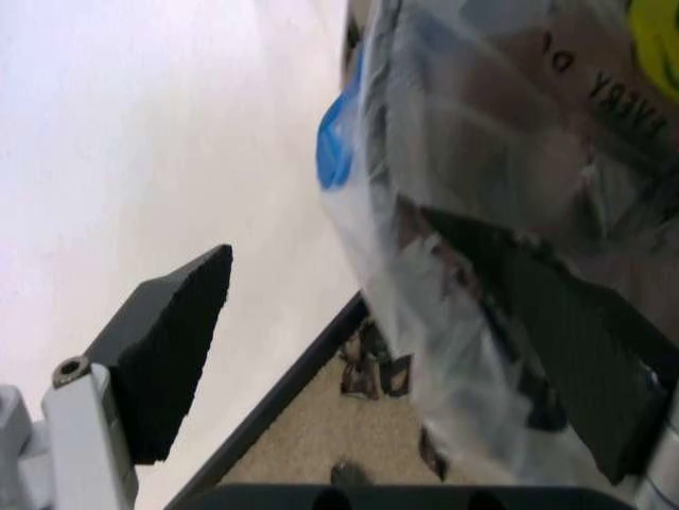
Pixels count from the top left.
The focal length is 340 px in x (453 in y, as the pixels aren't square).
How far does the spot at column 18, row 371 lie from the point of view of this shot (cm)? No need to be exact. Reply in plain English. 34 centimeters or so.
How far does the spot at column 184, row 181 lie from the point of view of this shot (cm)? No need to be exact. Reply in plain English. 33 centimeters or so.
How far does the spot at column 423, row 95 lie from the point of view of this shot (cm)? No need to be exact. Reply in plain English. 15 centimeters or so.
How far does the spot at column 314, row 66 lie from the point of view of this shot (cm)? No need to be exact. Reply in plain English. 34 centimeters or so.
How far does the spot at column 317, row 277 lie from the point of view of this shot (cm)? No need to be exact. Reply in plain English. 48 centimeters or so.
